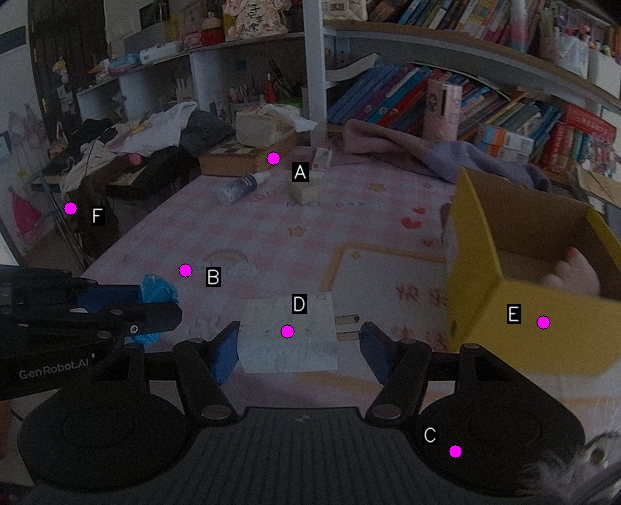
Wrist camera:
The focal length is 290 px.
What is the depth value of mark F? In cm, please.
~67.8 centimeters.
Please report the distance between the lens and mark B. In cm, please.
~37.1 centimeters.
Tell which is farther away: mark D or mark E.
Mark E.
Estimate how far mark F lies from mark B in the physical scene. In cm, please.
~65.9 centimeters.
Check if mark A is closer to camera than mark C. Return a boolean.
False
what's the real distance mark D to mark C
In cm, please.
~9.3 centimeters.
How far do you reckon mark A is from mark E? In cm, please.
~58.0 centimeters.
